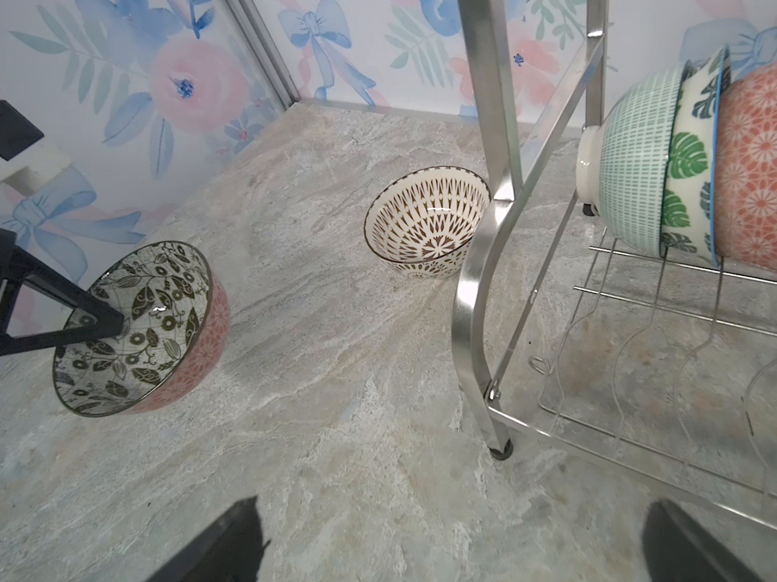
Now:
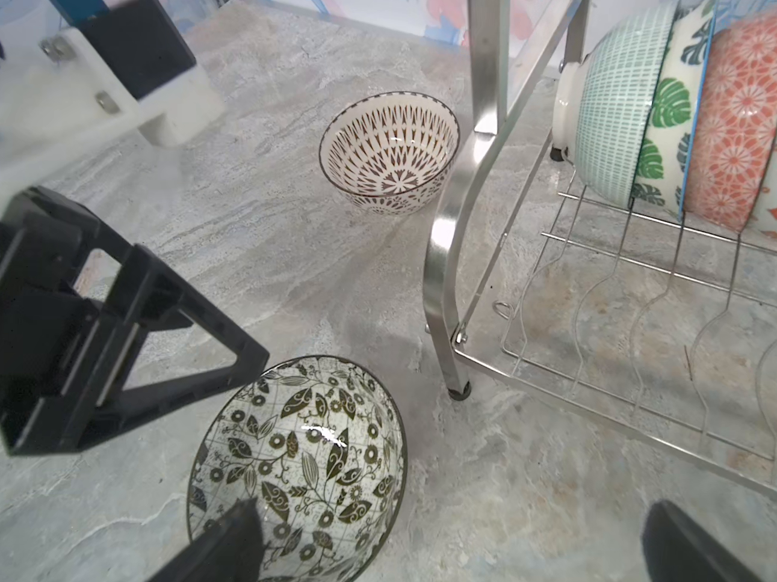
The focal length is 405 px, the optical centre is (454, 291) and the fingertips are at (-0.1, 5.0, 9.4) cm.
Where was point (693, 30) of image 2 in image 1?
[701, 87]
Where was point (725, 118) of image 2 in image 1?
[746, 163]
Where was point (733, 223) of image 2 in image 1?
[773, 265]
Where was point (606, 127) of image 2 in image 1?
[626, 183]
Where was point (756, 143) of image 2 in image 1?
out of view
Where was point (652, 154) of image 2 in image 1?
[675, 204]
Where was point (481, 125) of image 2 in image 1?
[500, 192]
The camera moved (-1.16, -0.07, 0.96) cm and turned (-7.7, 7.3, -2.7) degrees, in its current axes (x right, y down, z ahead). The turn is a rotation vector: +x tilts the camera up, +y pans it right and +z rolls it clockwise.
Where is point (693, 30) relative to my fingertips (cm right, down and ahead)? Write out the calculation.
Match in image 1: (701, 87)
Lens distortion: small
Without the rotation = (701, 87) rotated by (7.7, -7.3, 2.7) degrees = (661, 42)
Parallax in x = 661 − 693 = -32 px
Pixels from centre = 661 − 454 = 207 px
Depth = (focal length × move right − pixels from centre × move ahead) / parallax = (405 × (-1.16) − 207 × 0.96) / (-32) = (-469.8 − 198.72) / (-32) = -668.52 / (-32) = 20.9 cm
Right of the camera ≈ 12.4 cm
Down from the camera ≈ -12.7 cm
Offset = (right, down, depth) − fingertips = (12.4, -12.7, 20.9) − (-0.1, 5.0, 9.4) = (12.5, -17.7, 11.5) cm
Is that point where the fingertips would close? no
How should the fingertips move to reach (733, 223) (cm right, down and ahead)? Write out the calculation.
Match in image 1: (773, 265)
Lens distortion: small
Without the rotation = (773, 265) rotated by (7.7, -7.3, 2.7) degrees = (702, 227)
Parallax in x = 702 − 733 = -31 px
Pixels from centre = 702 − 454 = 248 px
Depth = (focal length × move right − pixels from centre × move ahead) / parallax = (405 × (-1.16) − 248 × 0.96) / (-31) = (-469.8 − 238.08) / (-31) = -707.88 / (-31) = 22.8 cm
Right of the camera ≈ 15.8 cm
Down from the camera ≈ -3.6 cm
Offset = (right, down, depth) − fingertips = (15.8, -3.6, 22.8) − (-0.1, 5.0, 9.4) = (15.9, -8.6, 13.4) cm
Is that point where the fingertips would close? no
